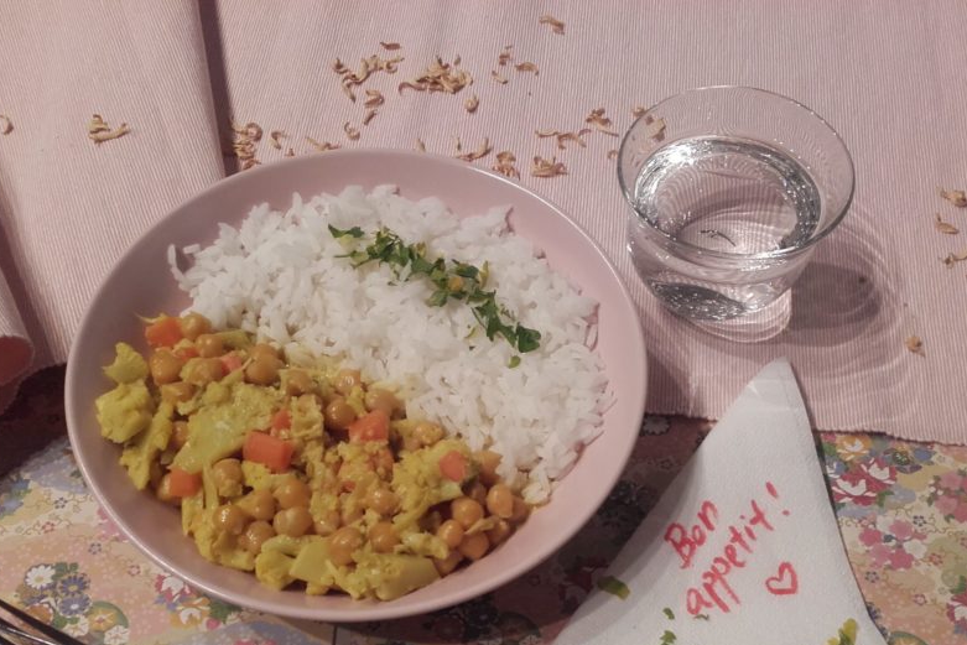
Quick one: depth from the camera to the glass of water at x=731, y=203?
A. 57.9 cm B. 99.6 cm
A
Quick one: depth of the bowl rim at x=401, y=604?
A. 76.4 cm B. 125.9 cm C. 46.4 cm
C
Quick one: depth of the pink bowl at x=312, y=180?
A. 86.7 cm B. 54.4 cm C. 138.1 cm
B
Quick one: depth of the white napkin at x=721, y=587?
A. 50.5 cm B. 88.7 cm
A
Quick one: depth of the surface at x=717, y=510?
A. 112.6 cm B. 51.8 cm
B
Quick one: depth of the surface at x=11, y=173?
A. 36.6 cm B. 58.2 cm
B
